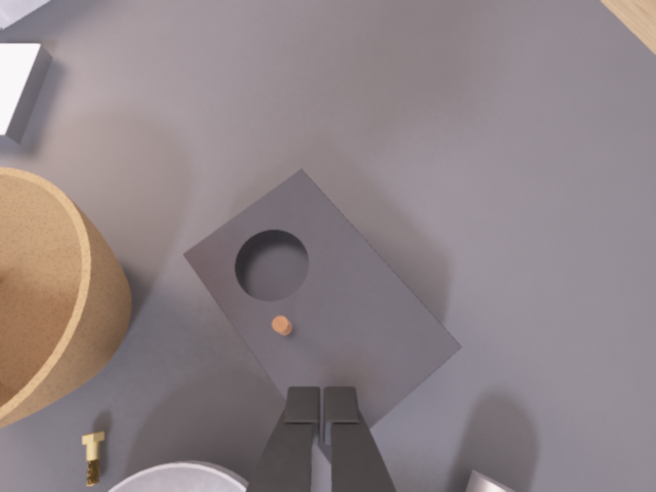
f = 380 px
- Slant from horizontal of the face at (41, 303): 0 degrees
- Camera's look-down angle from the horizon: 71 degrees
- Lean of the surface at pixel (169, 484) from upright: 46 degrees
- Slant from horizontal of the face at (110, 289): 77 degrees
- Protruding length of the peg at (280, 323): 1.7 centimetres
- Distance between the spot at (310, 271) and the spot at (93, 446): 18.8 centimetres
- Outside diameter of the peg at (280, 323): 0.9 centimetres
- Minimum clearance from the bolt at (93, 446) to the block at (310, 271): 11.7 centimetres
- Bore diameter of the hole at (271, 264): 4.7 centimetres
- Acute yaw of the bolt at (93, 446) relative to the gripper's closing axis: 79 degrees
